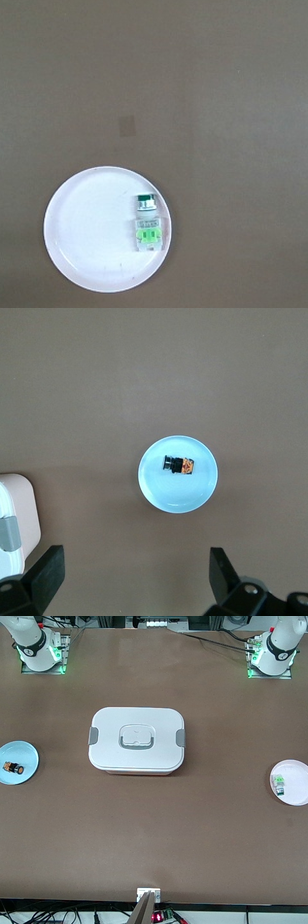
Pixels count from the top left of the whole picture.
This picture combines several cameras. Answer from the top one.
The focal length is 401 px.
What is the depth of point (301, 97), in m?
0.591
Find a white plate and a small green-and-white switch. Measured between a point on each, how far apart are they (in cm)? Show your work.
White plate: at (92, 246), depth ≈ 59.4 cm
Small green-and-white switch: at (147, 227), depth ≈ 57.2 cm
Offset in the image plane ≈ 8.9 cm
Depth offset = 59.4 - 57.2 = 2.2 cm
Distance = √(offset in the image plane² + depth offset²) = √(8.9² + 2.2²) = 9.2 cm
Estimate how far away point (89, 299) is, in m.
0.603
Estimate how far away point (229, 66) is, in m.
0.585
